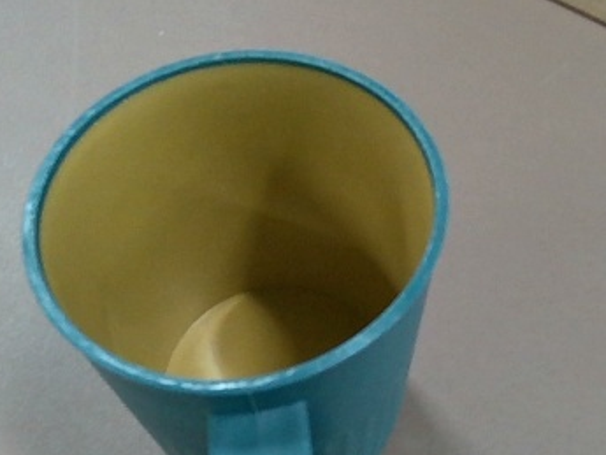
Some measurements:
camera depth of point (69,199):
14.4 cm
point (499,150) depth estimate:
28.0 cm
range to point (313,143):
16.7 cm
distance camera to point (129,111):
15.2 cm
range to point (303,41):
32.4 cm
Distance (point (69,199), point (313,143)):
5.8 cm
